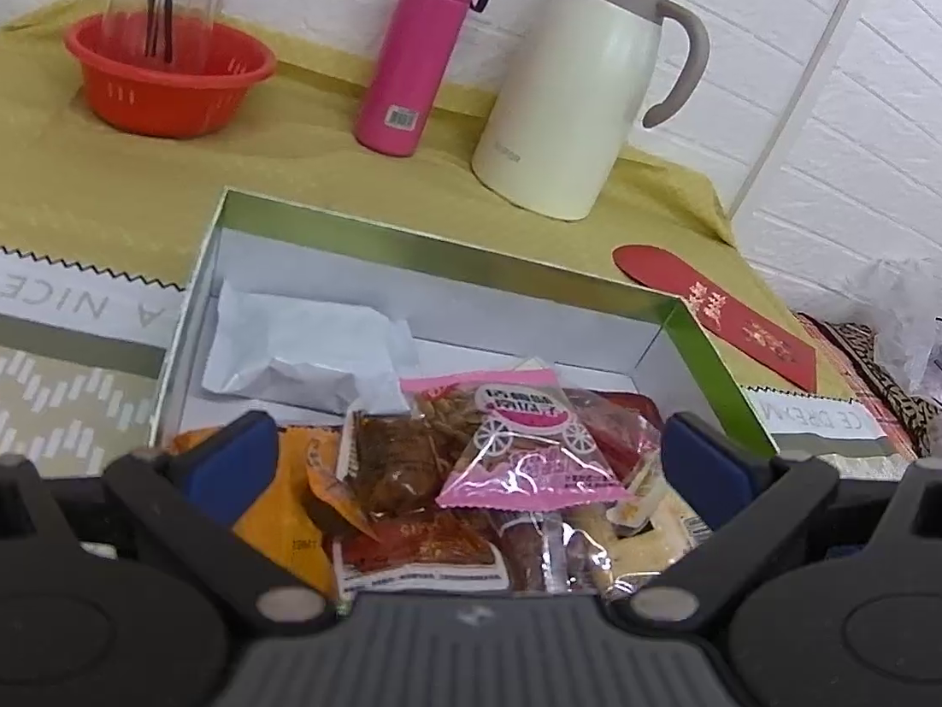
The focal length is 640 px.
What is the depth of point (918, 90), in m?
0.75
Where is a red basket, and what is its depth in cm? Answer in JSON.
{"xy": [171, 81], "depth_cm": 40.1}
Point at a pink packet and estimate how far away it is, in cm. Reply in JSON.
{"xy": [530, 449], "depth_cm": 25.0}
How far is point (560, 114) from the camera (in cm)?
56.4
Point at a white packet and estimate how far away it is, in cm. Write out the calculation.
Location: (308, 346)
Edges: (213, 336), (414, 373)
Apparent size = sqrt((414 - 213)^2 + (373 - 336)^2) = 204 px
Actual size: about 10.1 cm
Depth = focal length * actual size / apparent size = 640 * 10.1 / 204 = 31.7 cm
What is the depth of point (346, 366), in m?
0.29
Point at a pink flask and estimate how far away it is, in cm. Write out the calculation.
Location: (419, 55)
Edges: (384, 37), (448, 63)
Apparent size = sqrt((448 - 384)^2 + (63 - 37)^2) = 69 px
Actual size: about 6.3 cm
Depth = focal length * actual size / apparent size = 640 * 6.3 / 69 = 58.4 cm
